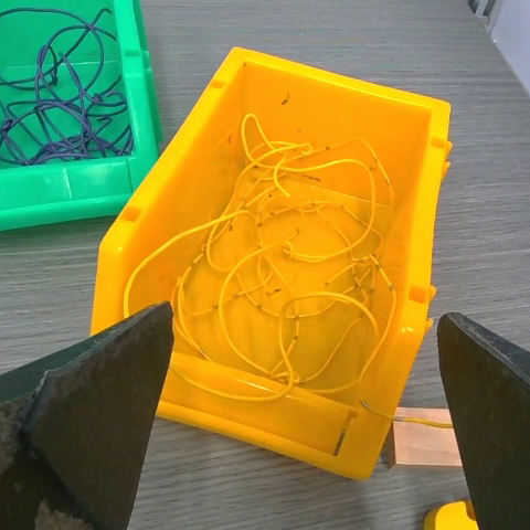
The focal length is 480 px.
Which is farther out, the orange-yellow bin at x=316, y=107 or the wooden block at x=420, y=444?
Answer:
The orange-yellow bin, I'd say.
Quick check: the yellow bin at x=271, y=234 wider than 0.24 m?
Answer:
no
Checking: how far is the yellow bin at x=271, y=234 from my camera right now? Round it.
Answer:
It's 28 cm away.
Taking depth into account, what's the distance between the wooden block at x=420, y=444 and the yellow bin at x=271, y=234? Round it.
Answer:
Best guess: 14 cm.
